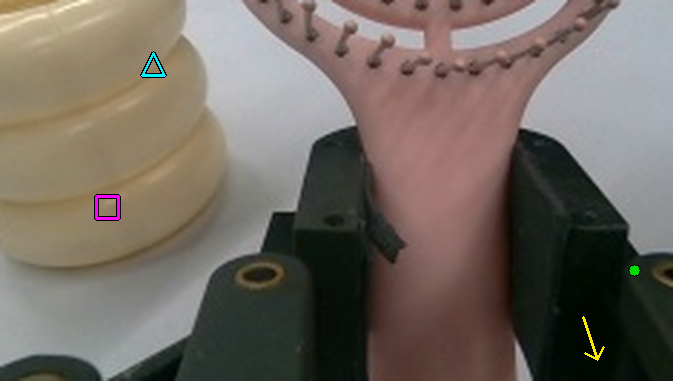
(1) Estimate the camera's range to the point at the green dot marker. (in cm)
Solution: About 7.4 cm.
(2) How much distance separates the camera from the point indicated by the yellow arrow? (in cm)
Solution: About 8.3 cm.
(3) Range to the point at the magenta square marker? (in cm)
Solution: About 22.4 cm.
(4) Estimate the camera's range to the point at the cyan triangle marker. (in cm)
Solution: About 21.5 cm.
